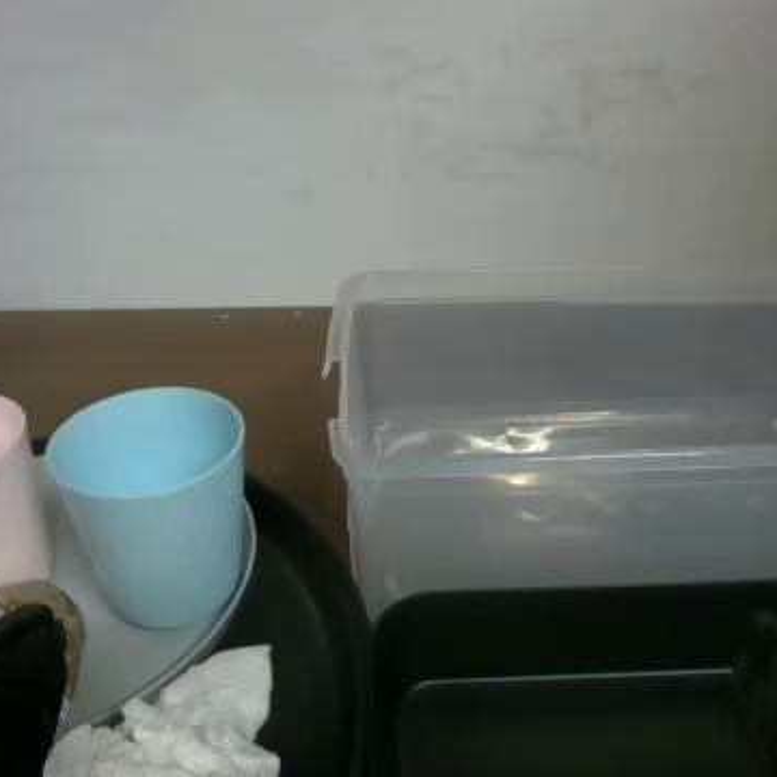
Operator: In an image editor, if I drag the gripper horizontally until it overlaps the light-blue cup, which direction, left or right, do I drag?
A) right
B) left
Robot: B) left
Operator: After a horizontal flip (left swapped with right), which half of the image would the part of the white napkin at (182, 737) be in, left or right?
A) left
B) right
Robot: B) right
Operator: Which way should the gripper move sideways to back away from the light-blue cup, right or left, from the camera's view?
A) right
B) left
Robot: A) right
